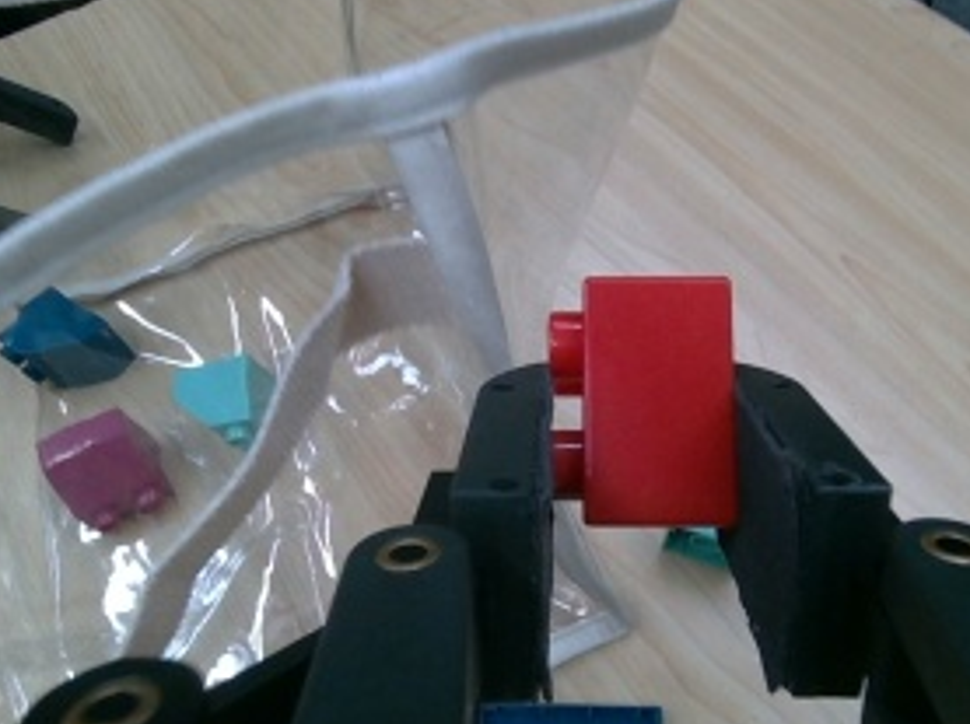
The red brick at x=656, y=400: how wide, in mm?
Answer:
roughly 19 mm
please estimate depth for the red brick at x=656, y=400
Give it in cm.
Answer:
It's about 9.7 cm away.
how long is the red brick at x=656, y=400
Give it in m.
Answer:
Maybe 0.032 m.
